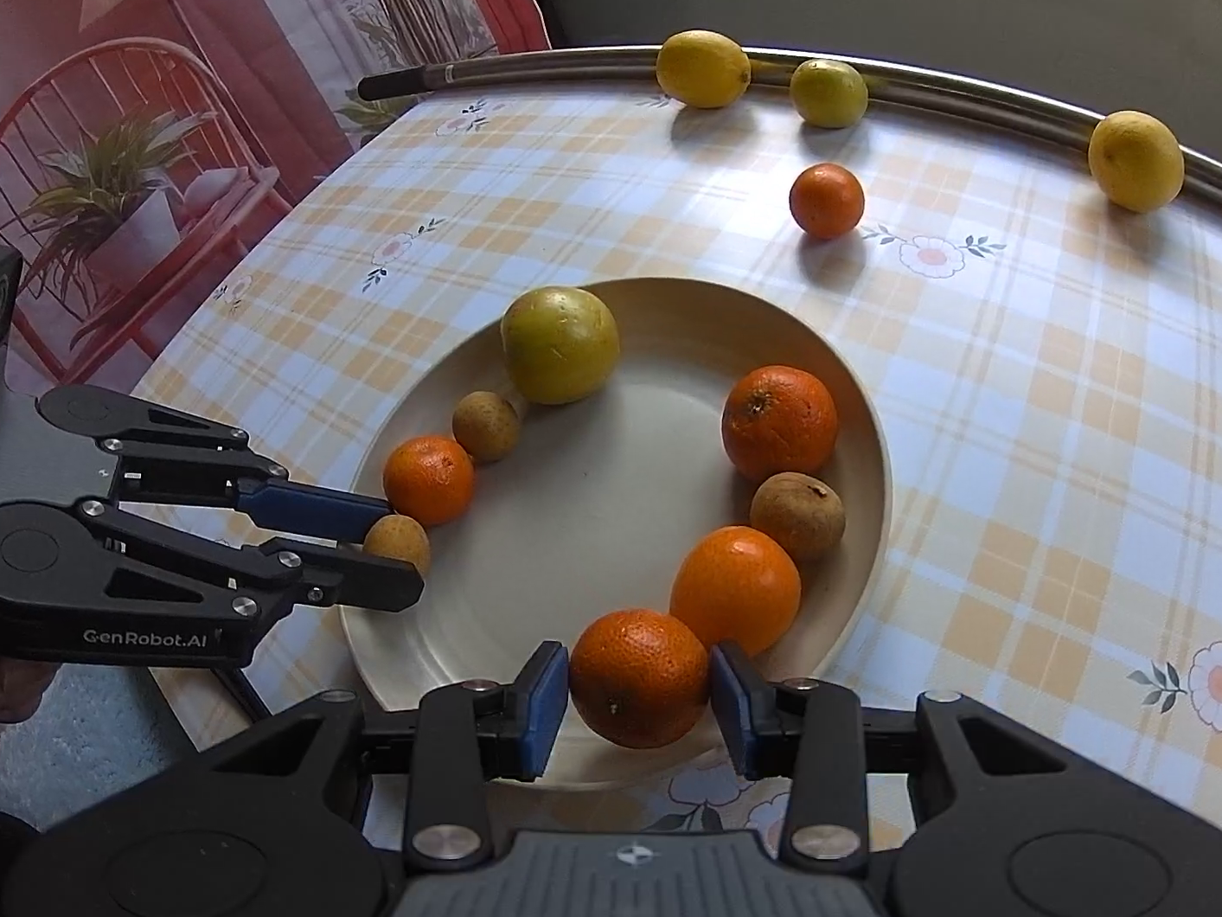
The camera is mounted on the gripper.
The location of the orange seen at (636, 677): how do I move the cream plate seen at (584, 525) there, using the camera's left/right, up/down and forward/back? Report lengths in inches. 0.7 inches right, then 1.1 inches down, then 4.0 inches back
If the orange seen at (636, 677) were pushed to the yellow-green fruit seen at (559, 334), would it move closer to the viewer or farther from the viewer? farther
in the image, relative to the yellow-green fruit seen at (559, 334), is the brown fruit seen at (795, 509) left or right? right
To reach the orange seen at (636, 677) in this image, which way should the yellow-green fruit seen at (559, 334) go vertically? down
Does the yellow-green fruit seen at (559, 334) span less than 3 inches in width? yes
